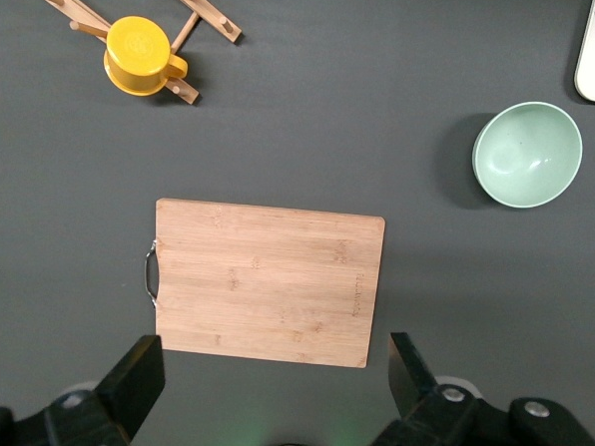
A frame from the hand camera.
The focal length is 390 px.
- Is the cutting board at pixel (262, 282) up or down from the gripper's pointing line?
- down
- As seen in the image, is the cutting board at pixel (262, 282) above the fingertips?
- yes
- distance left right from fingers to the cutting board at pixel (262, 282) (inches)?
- left by 1.9 inches
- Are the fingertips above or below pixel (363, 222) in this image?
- below
